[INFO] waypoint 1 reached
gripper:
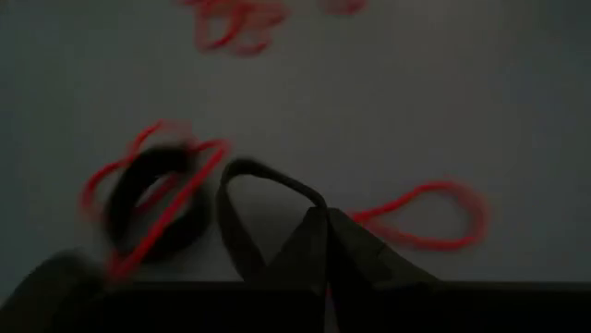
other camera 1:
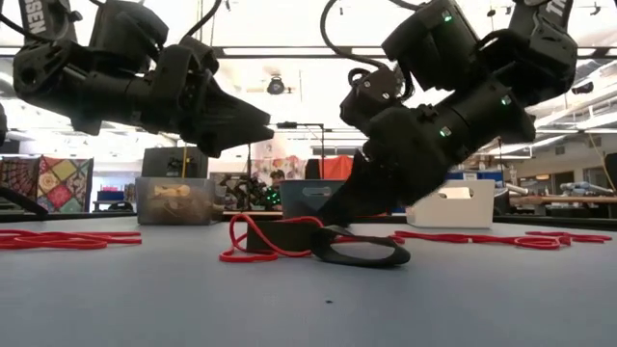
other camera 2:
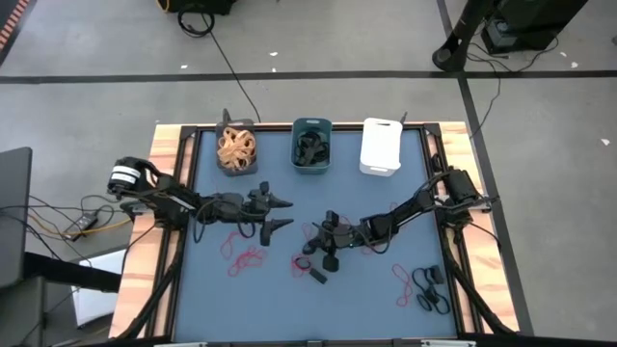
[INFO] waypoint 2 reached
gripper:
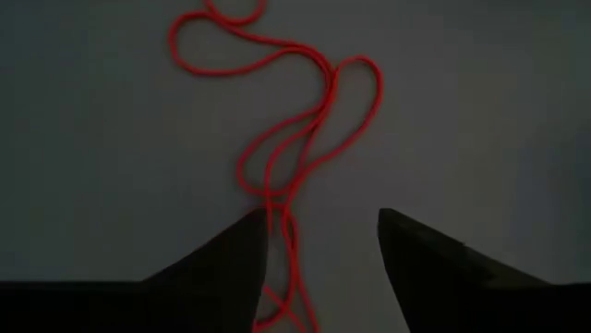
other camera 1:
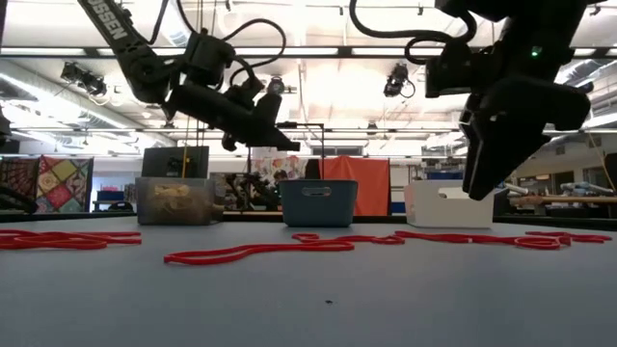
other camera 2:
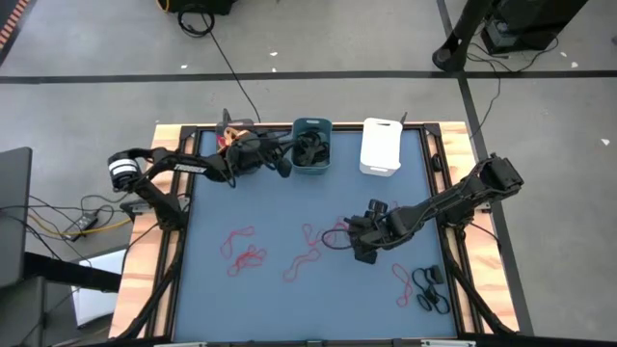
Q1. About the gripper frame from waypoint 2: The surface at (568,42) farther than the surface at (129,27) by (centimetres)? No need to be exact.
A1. 5 cm

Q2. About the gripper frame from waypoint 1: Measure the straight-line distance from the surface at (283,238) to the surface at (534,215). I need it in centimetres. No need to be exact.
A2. 10 cm

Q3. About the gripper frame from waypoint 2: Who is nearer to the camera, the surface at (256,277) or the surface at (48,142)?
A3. The surface at (256,277)

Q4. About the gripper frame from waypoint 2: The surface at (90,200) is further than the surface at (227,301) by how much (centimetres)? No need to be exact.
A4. 7 cm

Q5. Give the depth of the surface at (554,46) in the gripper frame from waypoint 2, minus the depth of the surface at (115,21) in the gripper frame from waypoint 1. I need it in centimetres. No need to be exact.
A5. -6 cm

